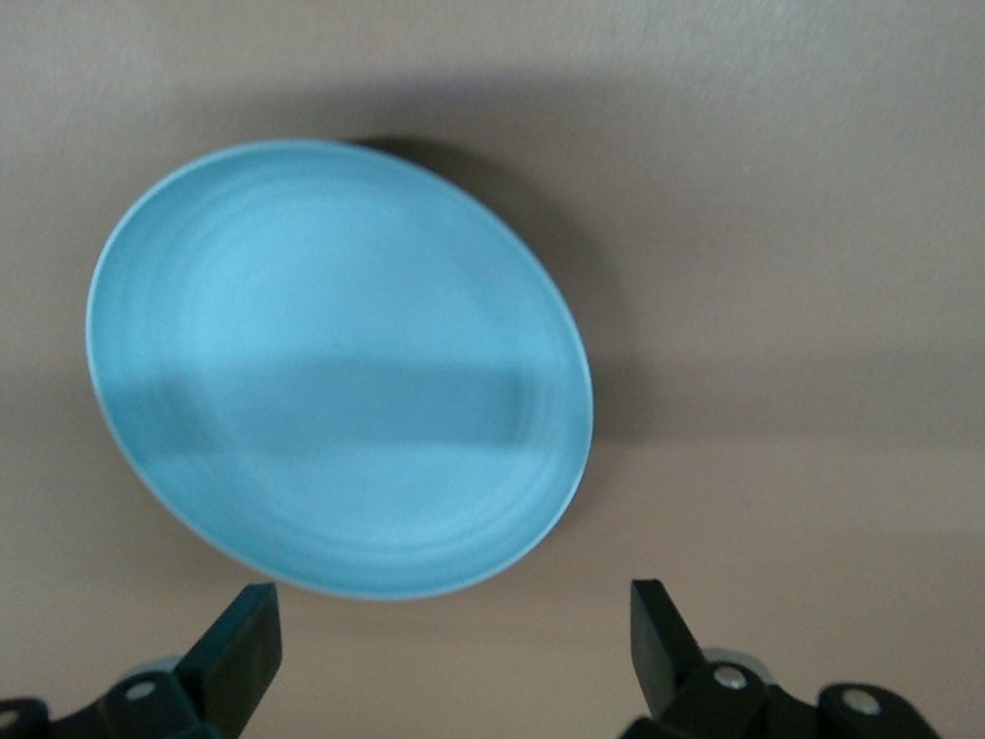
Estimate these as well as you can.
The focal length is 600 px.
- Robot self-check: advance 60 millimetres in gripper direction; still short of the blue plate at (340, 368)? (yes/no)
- Yes.
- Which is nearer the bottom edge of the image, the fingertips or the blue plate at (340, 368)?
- The fingertips.
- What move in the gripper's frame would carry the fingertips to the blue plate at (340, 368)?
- Left: 5.3 centimetres, up: 5.1 centimetres, forward: 9.0 centimetres.
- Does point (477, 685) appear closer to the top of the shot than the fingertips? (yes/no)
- No.
